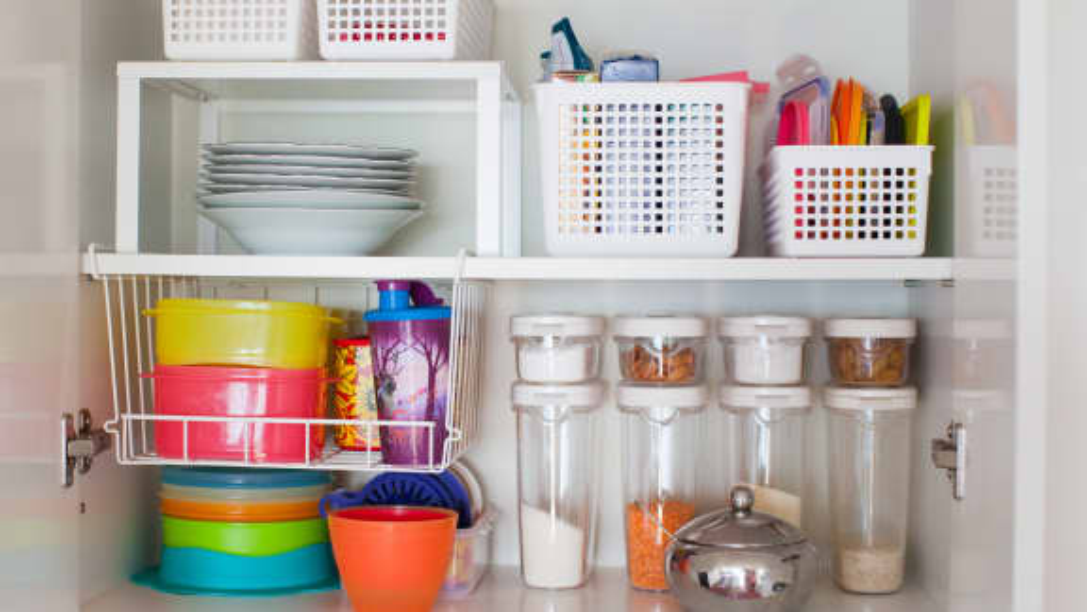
The under-shelf sliding basket near (265,427) sits 170 centimeters from the camera.
The camera is separated from the stacked white bowl near (308,195) by 172 centimeters.
The distance from the camera to the white ceramic dish near (310,229) is 174 centimeters.
The white ceramic dish near (310,229) and the white storage bin near (642,167) sit about 35 centimeters from each other.
In this image, the depth of the clear storage canister near (557,482) is roughly 183 centimeters.
The z-distance from the camera to the white storage bin near (642,167) is 170 centimeters.
The camera sees pixel (653,189) at a depth of 170 centimeters.
